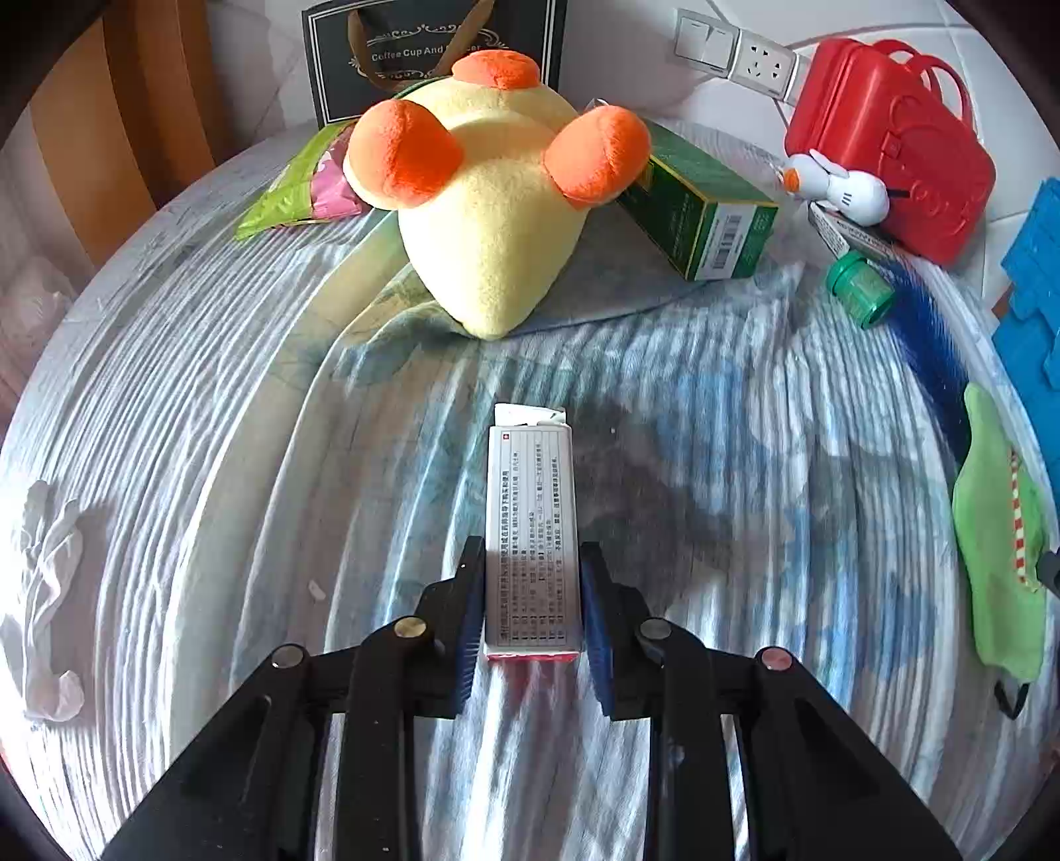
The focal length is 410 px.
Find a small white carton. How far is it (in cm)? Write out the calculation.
Location: (532, 524)
Edges: (485, 531), (577, 532)
Apparent size = √((577 − 485)² + (532 − 531)²) = 92 px
True size ≈ 2.5 cm
Distance from the camera = focal length × true size ÷ apparent size = 410 × 2.5 ÷ 92 = 11.1 cm
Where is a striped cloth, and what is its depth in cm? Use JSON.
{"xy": [199, 431], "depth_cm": 13.8}
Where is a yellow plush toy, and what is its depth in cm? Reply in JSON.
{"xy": [494, 219], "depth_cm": 12.2}
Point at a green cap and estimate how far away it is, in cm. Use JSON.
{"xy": [862, 289], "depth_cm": 18.0}
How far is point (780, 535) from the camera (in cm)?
12.9
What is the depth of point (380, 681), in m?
0.059
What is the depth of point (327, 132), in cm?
20.2
